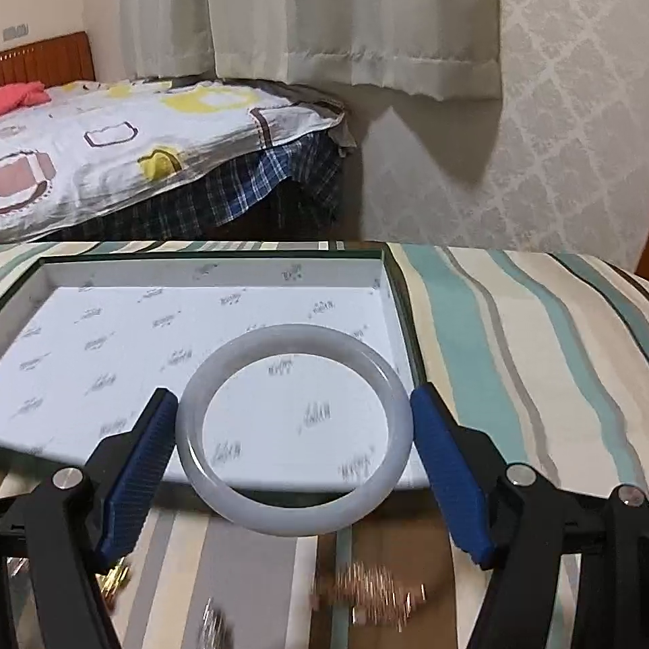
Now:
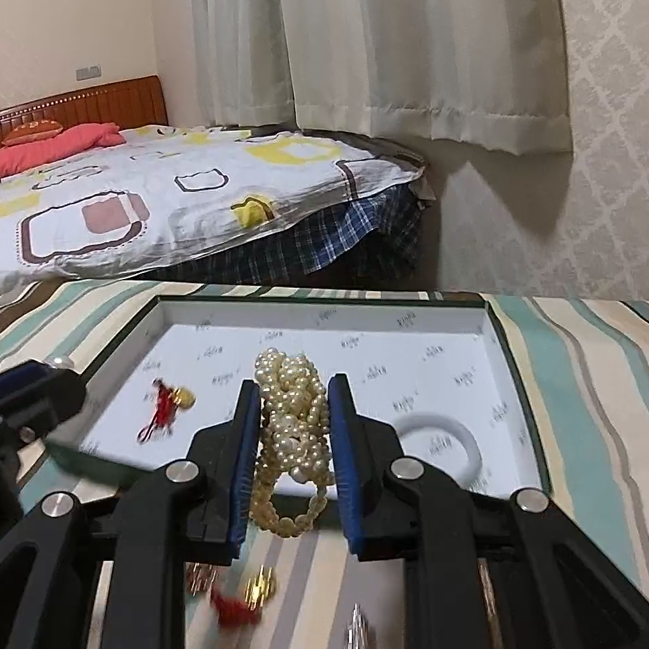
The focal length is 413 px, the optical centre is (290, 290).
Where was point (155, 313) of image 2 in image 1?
[38, 276]
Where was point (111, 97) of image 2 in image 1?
[38, 55]
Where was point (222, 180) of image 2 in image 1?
[131, 133]
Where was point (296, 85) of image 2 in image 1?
[216, 33]
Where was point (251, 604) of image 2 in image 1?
[104, 591]
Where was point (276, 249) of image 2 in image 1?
[186, 201]
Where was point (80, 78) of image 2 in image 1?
[7, 38]
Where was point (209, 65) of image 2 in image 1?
[132, 18]
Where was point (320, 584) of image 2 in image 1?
[175, 571]
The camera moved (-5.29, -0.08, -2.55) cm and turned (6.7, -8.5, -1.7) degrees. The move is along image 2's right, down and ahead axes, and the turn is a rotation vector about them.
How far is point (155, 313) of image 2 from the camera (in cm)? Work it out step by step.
Match in image 1: (38, 276)
Lens distortion: too large to triangulate
Depth ≈ 40.7 cm
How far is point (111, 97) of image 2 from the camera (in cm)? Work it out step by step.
Match in image 1: (38, 55)
Lens distortion: too large to triangulate
Depth ≈ 229.0 cm
